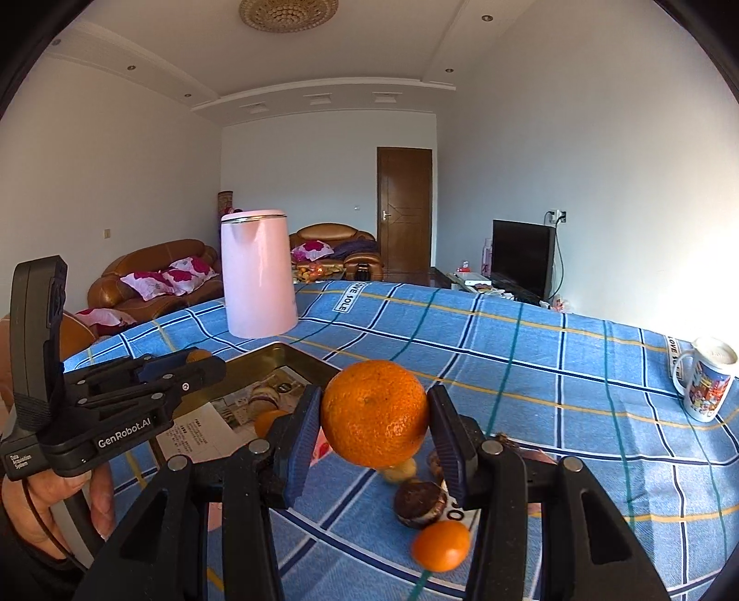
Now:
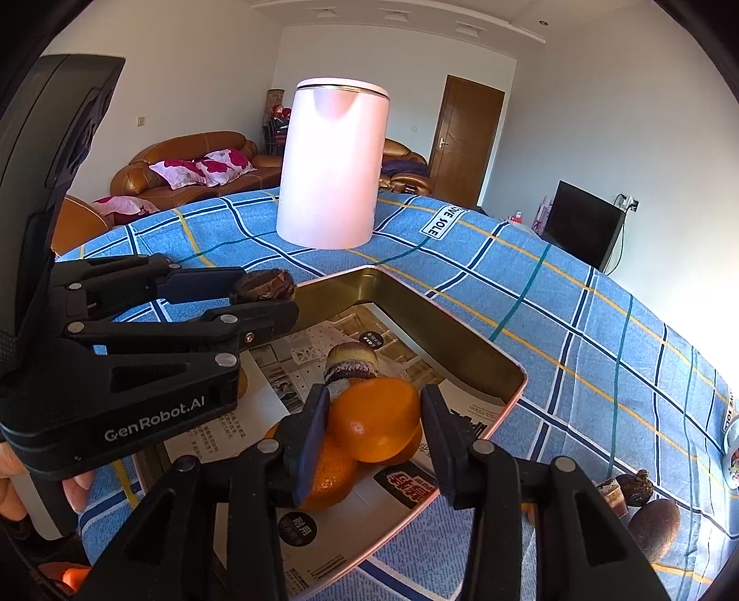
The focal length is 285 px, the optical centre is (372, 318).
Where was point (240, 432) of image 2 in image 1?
[204, 441]
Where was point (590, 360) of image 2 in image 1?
[475, 369]
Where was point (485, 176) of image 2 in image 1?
[432, 236]
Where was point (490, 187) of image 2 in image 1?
[439, 245]
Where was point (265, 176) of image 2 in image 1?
hidden
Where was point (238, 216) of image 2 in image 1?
[200, 322]
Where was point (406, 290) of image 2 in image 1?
[297, 351]
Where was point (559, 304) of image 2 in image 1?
[446, 334]
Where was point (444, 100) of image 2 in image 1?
[378, 173]
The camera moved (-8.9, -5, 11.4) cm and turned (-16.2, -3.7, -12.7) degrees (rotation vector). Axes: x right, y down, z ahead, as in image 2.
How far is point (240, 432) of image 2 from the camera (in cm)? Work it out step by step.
Same point in image 1: (204, 441)
Lens distortion: too large to triangulate
Depth by eye ≈ 14.1 cm
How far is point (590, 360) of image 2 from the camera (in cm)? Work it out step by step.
Same point in image 1: (475, 369)
Lens distortion: too large to triangulate
Depth by eye ≈ 24.6 cm
